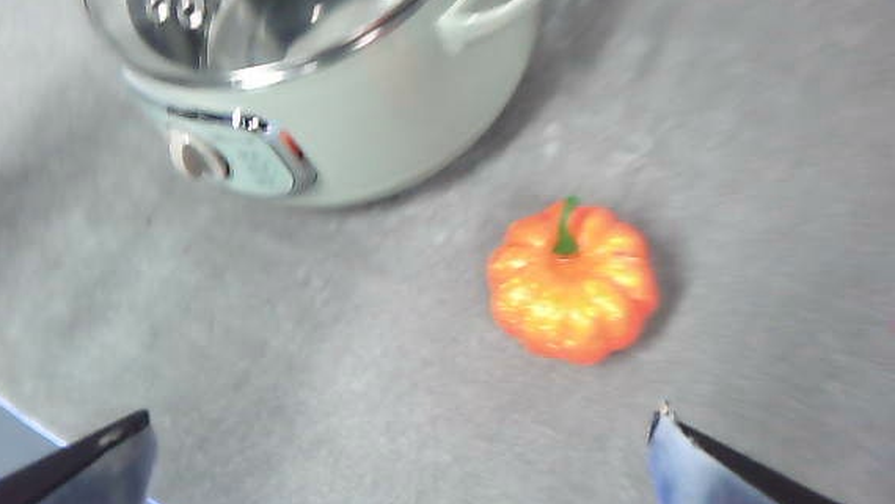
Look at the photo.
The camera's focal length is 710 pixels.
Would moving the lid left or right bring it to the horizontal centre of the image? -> Right
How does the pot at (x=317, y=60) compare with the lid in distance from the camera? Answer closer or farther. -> Closer
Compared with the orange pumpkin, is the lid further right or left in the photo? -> Left
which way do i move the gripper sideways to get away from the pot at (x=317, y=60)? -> Right
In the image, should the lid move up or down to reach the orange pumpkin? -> Down
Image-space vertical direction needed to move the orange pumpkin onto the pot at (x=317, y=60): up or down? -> Up
